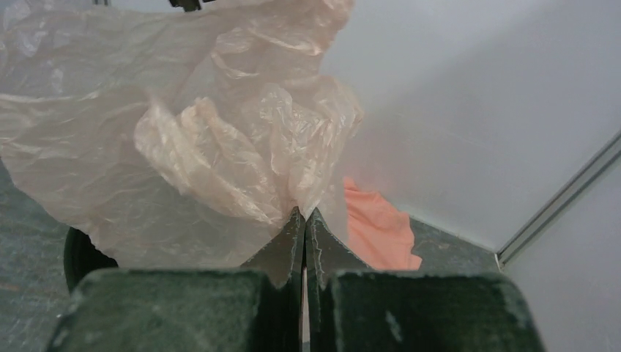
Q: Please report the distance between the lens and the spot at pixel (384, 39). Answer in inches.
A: Maybe 25.8 inches.
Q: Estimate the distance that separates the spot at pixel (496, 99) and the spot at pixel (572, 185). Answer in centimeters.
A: About 25.3 centimeters apart.
